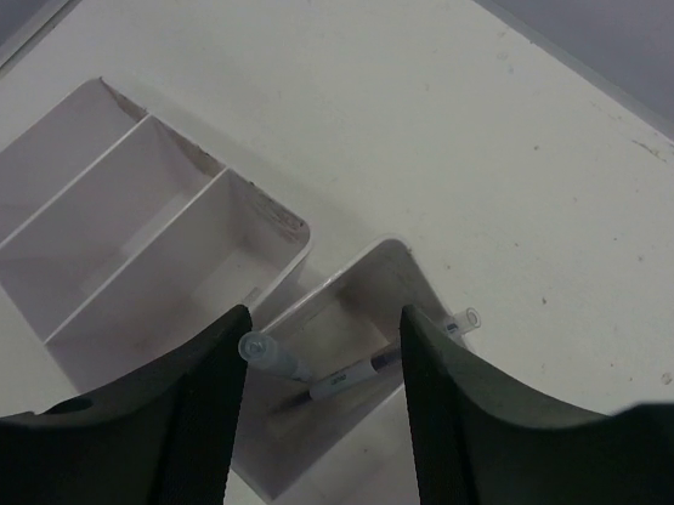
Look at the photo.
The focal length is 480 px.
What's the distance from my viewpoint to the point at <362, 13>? about 0.343 m
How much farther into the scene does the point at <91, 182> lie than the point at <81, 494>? about 0.162 m
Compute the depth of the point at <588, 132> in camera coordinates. about 0.341 m
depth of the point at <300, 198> about 0.307 m
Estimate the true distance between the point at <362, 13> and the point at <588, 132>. about 0.185 m
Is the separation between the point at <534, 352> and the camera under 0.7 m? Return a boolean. true
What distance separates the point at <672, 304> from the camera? about 0.318 m
